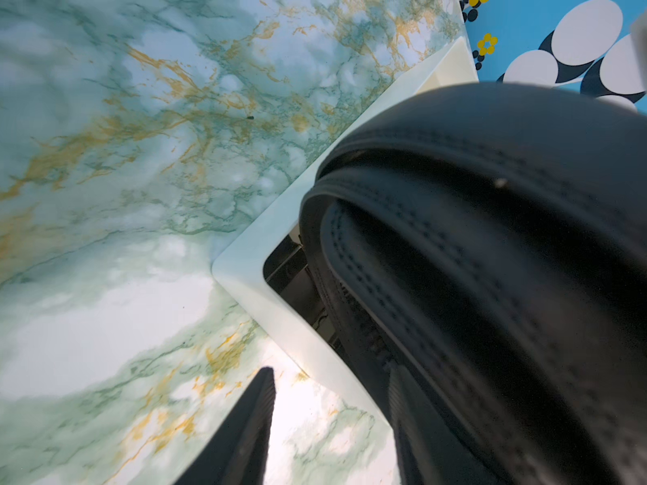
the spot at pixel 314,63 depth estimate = 22.8 cm
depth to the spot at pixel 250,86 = 18.8 cm
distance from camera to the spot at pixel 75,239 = 12.7 cm
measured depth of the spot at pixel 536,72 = 45.7 cm
